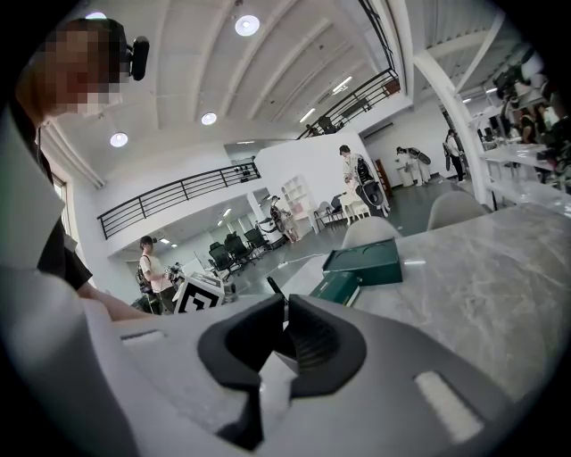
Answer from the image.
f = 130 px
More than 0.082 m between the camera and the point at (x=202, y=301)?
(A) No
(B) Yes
(B)
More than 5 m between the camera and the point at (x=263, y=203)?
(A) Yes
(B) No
(A)
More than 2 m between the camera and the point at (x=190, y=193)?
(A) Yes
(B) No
(A)
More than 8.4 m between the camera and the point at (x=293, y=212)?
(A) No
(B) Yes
(A)
